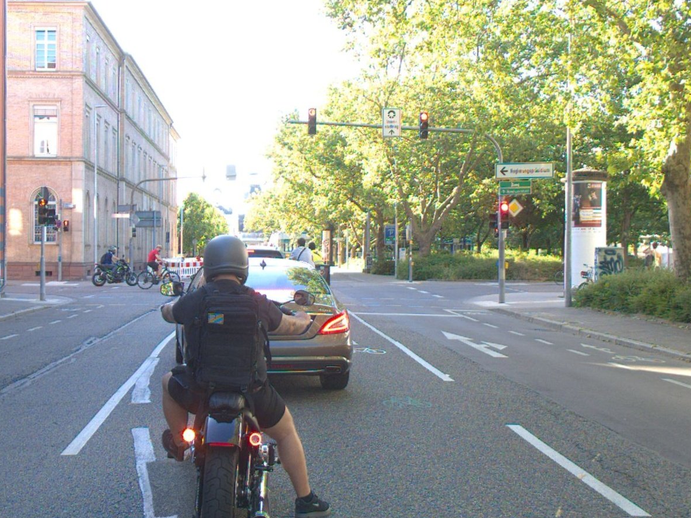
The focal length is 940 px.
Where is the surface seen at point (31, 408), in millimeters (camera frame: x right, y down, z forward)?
(-3141, 1431, 9248)

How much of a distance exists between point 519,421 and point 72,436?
4.06 metres

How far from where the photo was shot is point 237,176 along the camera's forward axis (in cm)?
5168

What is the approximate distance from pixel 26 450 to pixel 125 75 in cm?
5524

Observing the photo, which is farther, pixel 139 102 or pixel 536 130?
pixel 139 102

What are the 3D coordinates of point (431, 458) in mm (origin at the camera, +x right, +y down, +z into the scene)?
(644, 1440, 7218)

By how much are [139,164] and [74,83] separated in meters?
21.6

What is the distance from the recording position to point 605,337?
63.2ft

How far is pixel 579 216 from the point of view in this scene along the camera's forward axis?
108 ft

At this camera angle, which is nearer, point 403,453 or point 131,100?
point 403,453

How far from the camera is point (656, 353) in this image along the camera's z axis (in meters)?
16.1

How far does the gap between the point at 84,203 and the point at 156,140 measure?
105ft

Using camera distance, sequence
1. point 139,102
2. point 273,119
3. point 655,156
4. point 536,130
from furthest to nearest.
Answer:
point 273,119 > point 139,102 > point 536,130 > point 655,156

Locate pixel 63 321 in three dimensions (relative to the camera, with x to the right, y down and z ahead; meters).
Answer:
(-6.57, 1.38, 21.55)

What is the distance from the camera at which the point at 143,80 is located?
67073mm

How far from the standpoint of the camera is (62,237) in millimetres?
47050

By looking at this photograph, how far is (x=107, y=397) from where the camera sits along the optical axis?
32.6 ft

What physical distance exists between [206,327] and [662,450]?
4502 millimetres

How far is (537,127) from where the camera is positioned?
2026 inches

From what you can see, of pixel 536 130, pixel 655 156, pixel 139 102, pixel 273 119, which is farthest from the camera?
pixel 273 119

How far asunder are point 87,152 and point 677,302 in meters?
36.1

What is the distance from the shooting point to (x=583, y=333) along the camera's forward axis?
20245 millimetres

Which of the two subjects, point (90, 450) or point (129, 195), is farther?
point (129, 195)
